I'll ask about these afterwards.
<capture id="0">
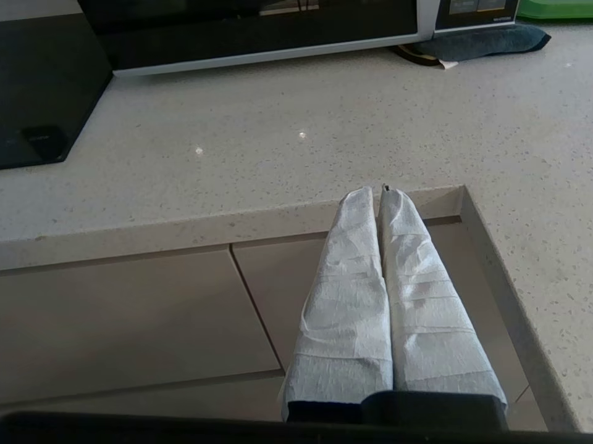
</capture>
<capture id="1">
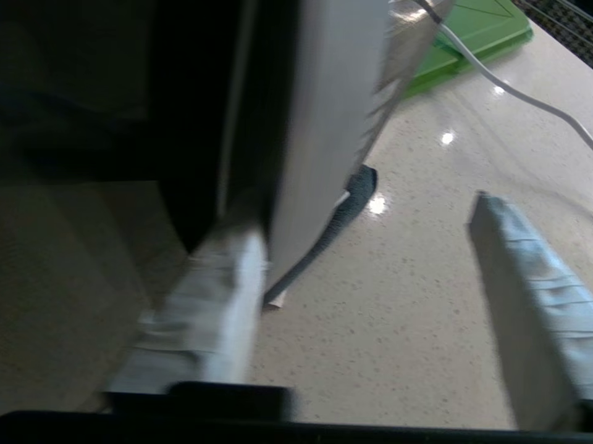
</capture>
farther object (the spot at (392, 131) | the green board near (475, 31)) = The green board near (475, 31)
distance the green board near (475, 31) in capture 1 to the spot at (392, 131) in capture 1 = 19.1 cm
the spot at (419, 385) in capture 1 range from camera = 27.9 cm
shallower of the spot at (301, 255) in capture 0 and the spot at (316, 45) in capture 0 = The spot at (301, 255) in capture 0
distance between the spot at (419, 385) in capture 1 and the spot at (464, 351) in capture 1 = 5.0 cm
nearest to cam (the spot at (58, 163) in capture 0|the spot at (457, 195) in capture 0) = The spot at (457, 195) in capture 0
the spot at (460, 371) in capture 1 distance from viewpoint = 29.0 cm
